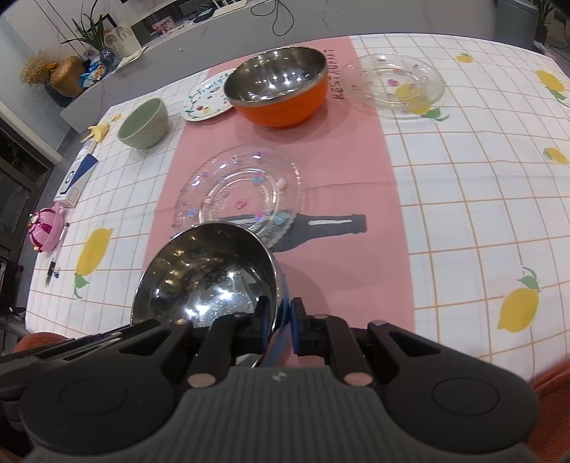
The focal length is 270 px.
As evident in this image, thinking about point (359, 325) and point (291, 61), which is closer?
point (359, 325)

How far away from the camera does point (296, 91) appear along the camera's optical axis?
24.2 cm

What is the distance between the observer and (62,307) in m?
0.324

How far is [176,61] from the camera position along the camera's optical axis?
1247 millimetres

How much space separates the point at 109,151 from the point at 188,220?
0.346m

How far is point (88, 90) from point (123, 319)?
2001 millimetres

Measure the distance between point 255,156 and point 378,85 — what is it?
0.200 meters

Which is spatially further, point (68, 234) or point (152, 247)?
point (68, 234)

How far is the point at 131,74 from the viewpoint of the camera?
129.0 cm

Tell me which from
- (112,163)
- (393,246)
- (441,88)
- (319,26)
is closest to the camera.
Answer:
(393,246)

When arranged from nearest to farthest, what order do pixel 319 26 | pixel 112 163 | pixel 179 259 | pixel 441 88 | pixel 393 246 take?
pixel 179 259 → pixel 393 246 → pixel 441 88 → pixel 112 163 → pixel 319 26

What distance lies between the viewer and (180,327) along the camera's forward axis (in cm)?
8.7

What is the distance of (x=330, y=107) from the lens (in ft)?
1.021

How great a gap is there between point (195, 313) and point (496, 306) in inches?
9.82

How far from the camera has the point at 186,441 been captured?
3.6 centimetres

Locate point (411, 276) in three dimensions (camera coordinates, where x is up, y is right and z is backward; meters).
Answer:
(-0.031, 0.110, -0.205)

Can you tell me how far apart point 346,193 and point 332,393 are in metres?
0.224

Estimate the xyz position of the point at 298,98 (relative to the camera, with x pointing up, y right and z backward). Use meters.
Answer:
(0.148, 0.019, -0.251)

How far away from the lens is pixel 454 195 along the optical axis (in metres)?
0.219

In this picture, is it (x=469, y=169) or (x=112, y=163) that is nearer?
(x=469, y=169)

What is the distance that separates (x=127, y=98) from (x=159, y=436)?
205.9cm

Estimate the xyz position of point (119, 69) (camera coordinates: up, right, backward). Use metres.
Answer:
(1.109, -1.046, -1.231)

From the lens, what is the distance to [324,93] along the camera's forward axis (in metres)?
0.270
